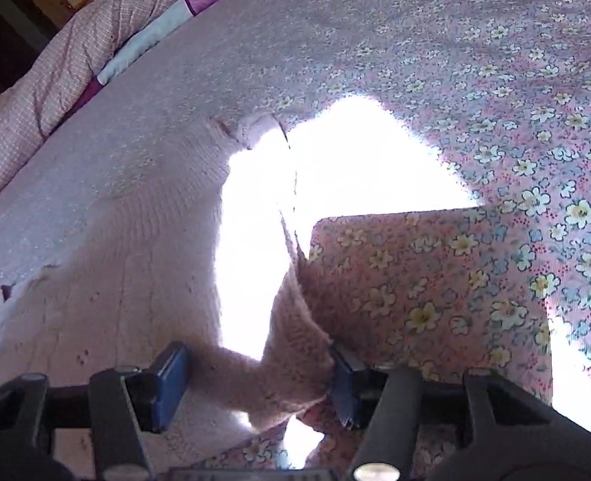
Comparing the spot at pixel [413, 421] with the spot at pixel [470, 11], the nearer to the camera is the spot at pixel [413, 421].
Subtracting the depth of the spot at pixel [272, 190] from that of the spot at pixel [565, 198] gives -9 centimeters.
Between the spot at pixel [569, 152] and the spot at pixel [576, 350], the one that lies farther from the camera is the spot at pixel [569, 152].
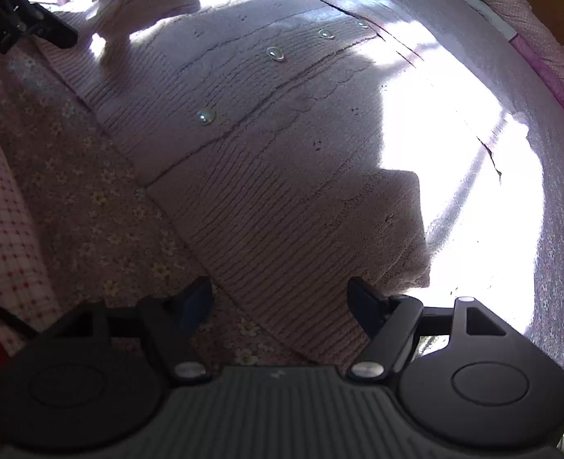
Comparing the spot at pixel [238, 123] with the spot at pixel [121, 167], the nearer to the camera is the spot at pixel [121, 167].
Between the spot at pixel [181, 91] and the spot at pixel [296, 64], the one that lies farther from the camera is the spot at pixel [296, 64].
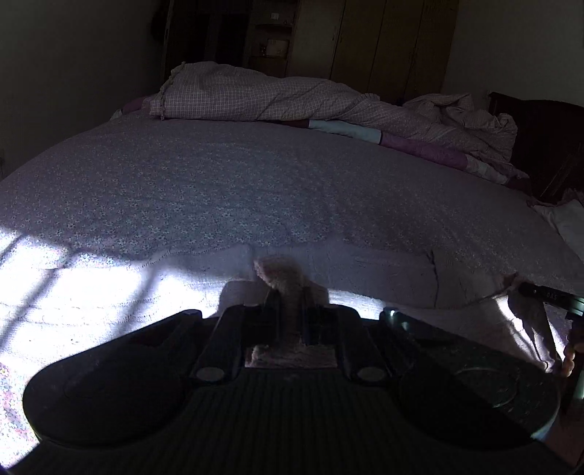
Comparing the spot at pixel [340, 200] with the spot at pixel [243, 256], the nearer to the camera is the spot at pixel [243, 256].
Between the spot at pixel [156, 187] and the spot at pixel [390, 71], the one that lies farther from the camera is the spot at pixel [390, 71].
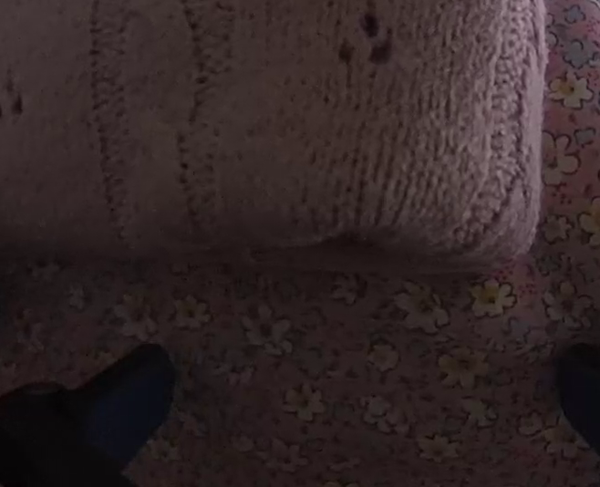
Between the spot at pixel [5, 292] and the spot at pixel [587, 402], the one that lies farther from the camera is the spot at pixel [5, 292].
